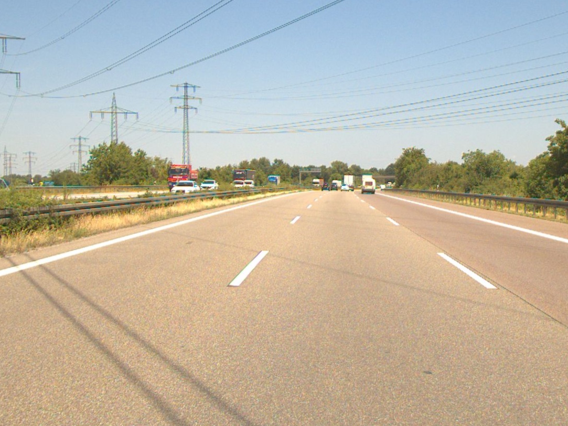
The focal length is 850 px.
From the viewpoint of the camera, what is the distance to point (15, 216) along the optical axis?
20.8 meters

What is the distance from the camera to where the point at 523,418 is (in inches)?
216

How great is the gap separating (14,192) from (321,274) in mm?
9584

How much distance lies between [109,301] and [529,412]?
659 cm

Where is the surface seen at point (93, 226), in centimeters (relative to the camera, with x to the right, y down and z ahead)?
(-545, 36, 2494)

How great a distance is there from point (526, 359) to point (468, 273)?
697cm

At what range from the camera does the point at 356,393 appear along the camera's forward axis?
20.4 ft

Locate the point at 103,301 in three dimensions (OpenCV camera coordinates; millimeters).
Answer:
(-2276, 1063, 10972)

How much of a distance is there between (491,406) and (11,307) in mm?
6651

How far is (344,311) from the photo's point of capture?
405 inches

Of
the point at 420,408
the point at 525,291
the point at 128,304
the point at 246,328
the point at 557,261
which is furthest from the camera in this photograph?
the point at 557,261

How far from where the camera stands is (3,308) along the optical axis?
10.6 meters

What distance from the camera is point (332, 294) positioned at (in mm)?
11594

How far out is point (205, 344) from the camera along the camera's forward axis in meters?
8.01

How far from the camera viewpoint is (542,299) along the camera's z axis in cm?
1104

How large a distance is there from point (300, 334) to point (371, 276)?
5.28 m

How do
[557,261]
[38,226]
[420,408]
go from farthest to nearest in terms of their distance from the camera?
[38,226], [557,261], [420,408]

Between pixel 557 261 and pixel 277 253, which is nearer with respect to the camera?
pixel 557 261

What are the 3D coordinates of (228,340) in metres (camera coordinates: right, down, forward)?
(-0.53, 1.18, 8.37)

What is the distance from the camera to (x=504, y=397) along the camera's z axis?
6048 mm

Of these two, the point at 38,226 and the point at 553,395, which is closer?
the point at 553,395

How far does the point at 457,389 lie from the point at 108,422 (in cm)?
256

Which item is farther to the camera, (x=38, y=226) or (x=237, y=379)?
(x=38, y=226)
